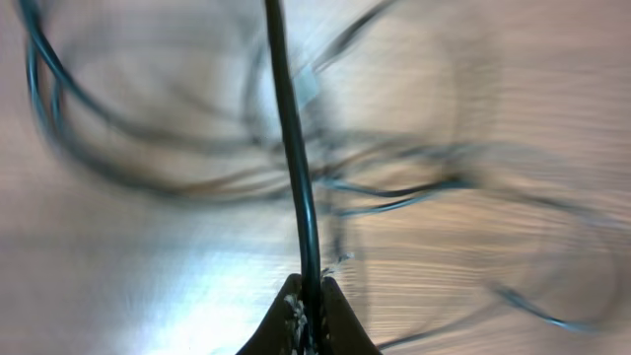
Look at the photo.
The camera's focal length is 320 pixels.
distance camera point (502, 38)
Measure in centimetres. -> 27.5cm
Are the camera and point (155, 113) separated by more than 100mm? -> yes
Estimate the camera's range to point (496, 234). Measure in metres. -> 0.321m
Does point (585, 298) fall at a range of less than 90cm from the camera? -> yes
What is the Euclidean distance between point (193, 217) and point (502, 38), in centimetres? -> 29.5cm
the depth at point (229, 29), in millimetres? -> 213mm
